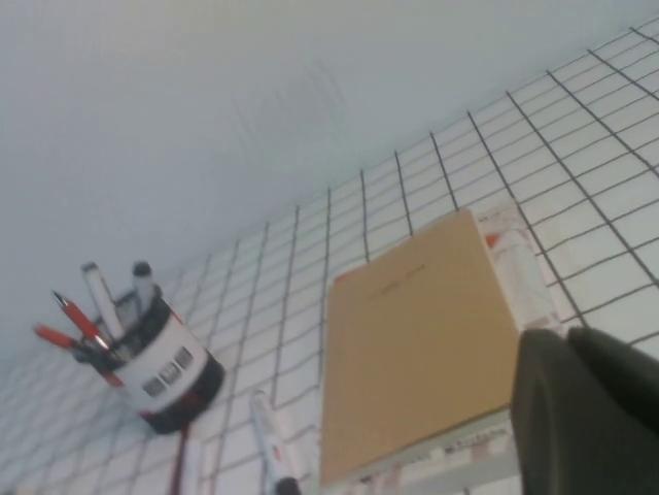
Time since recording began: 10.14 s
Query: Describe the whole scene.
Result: A white surface with a dark grid pattern is seen at a tilt, with a plain pale grey background behind it. A flat brown rectangular item lies near the middle, and a black and white holder full of pens or markers is to its left, with more lying loose nearby. A dark, blurry part of the gripper shows at the lower right.
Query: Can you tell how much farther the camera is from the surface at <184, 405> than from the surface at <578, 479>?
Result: 47.6 cm
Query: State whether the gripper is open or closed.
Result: Can't tell from this view
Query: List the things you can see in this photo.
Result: A flat brown rectangular item on something pale, a black and white holder with pens or markers in it, loose pens or markers, a white surface with a dark grid, and a dark gripper part.
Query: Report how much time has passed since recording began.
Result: 10.14 s
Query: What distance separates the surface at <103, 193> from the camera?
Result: 82.7 cm
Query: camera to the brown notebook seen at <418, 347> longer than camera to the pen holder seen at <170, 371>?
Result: no
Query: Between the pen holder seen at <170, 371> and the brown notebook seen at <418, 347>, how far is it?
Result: 23.5 cm
